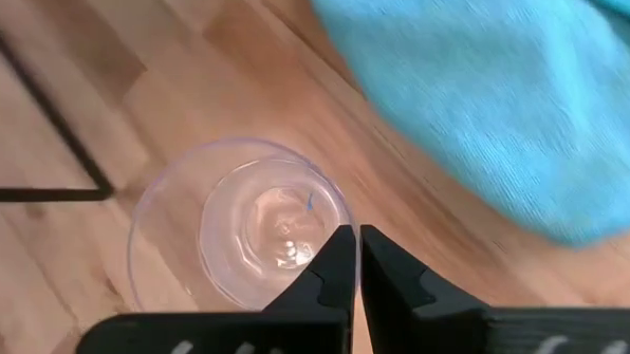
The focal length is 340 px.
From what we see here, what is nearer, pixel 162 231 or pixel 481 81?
pixel 481 81

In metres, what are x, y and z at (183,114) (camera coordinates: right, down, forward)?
(-0.092, -0.044, 0.244)

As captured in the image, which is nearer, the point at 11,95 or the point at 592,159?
the point at 592,159

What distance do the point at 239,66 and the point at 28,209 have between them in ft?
0.72

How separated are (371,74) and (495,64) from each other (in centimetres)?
6.0

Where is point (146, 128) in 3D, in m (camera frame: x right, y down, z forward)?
(-0.123, -0.035, 0.254)

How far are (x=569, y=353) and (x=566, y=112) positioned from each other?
15.8 centimetres

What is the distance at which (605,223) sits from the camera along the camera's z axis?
14.2 centimetres

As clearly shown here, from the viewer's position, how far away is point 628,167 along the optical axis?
151mm

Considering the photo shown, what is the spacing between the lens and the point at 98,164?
0.27 m

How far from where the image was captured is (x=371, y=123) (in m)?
0.20

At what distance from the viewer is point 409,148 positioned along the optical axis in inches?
7.63

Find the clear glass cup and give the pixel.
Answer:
(241, 228)

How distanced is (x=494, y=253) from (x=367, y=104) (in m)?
0.11

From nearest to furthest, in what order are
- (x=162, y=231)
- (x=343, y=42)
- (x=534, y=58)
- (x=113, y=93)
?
(x=534, y=58), (x=343, y=42), (x=162, y=231), (x=113, y=93)

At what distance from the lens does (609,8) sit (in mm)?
154

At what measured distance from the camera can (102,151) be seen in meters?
0.27

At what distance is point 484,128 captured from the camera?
162 mm
